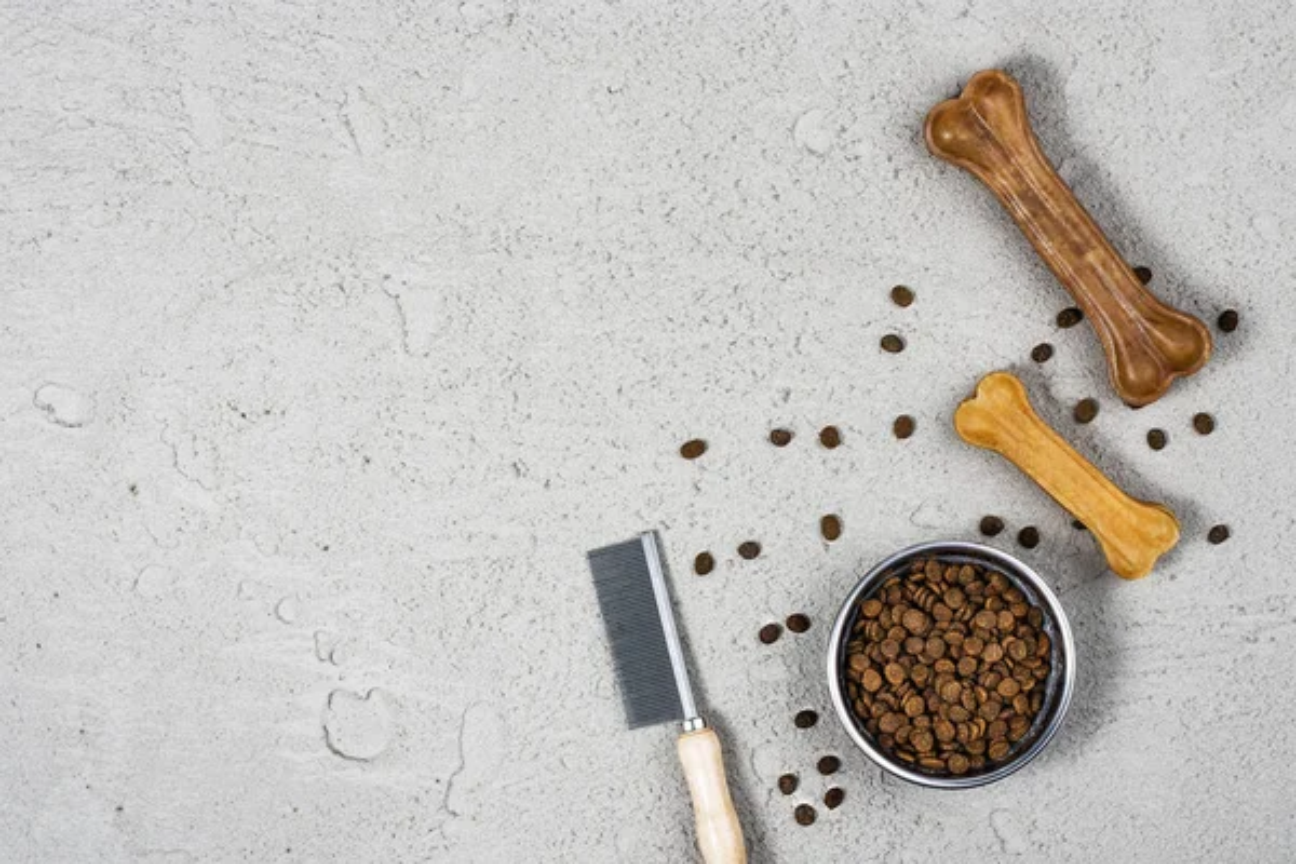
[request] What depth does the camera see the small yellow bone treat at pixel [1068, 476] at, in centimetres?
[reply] Approximately 112.3 cm
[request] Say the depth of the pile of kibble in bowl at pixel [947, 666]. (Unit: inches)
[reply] Approximately 44.0 in
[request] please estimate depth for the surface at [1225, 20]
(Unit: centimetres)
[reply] Approximately 115.4 cm
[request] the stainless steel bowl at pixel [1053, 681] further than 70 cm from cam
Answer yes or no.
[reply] Yes
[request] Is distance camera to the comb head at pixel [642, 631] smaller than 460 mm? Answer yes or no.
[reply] No
